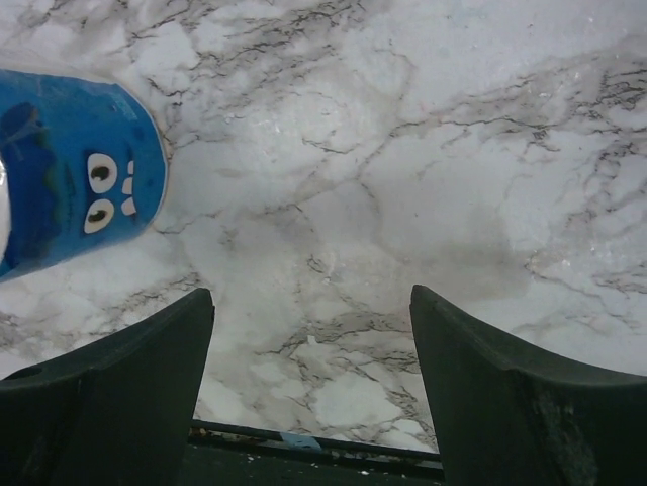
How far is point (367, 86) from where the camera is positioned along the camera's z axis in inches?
8.29

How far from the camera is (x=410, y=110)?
0.206 m

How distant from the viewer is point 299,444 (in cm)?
28.3

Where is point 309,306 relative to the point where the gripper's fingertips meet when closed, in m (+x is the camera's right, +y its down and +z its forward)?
(-0.004, 0.019, 0.102)

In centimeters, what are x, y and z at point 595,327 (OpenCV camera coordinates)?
(13.9, 4.2, 20.3)

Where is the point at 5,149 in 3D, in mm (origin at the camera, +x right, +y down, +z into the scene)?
(-135, -40, 166)

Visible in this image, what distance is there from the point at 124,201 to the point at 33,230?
0.184 feet

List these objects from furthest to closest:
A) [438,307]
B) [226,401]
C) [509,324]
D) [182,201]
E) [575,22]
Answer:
[226,401] > [182,201] > [509,324] > [575,22] > [438,307]

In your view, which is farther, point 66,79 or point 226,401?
point 226,401

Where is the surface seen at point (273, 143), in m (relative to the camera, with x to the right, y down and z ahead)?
(-0.031, -0.060, 0.234)

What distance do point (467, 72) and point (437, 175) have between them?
52 mm

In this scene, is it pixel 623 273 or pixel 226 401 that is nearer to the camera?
pixel 623 273

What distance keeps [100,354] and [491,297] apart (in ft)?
0.625

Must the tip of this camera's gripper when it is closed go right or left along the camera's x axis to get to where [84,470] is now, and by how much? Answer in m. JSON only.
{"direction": "left", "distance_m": 0.038}

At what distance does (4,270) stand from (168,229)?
0.101 metres

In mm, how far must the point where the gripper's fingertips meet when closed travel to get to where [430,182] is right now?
103

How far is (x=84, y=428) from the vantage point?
0.229 feet

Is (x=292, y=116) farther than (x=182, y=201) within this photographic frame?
No

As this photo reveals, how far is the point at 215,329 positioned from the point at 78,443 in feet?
0.703

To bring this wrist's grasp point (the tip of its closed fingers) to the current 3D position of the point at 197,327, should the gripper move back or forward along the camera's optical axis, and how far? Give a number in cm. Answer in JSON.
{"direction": "back", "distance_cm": 1.9}

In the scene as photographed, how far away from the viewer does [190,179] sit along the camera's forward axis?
257 mm

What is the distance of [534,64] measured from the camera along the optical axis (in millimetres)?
185

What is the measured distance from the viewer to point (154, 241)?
0.910 feet

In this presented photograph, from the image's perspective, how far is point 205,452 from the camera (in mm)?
312

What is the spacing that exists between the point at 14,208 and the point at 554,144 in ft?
0.818

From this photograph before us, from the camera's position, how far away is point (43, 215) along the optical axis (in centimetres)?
18.5

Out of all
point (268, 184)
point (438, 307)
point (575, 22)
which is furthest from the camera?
point (268, 184)
